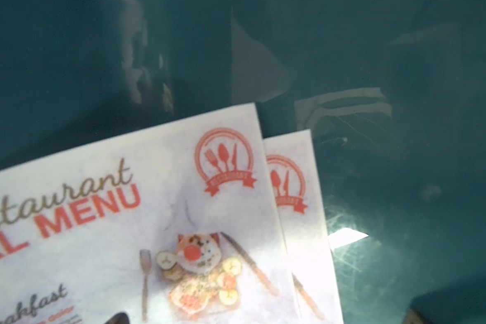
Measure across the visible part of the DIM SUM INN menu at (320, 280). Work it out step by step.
Real size ≈ 1.5 cm
Edge pixels: (295, 285), (335, 278)
Apparent size = √((335 − 295)² + (285 − 278)²) = 41 px
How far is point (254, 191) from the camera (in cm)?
9.6
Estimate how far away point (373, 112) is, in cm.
8.1
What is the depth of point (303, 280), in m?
0.101
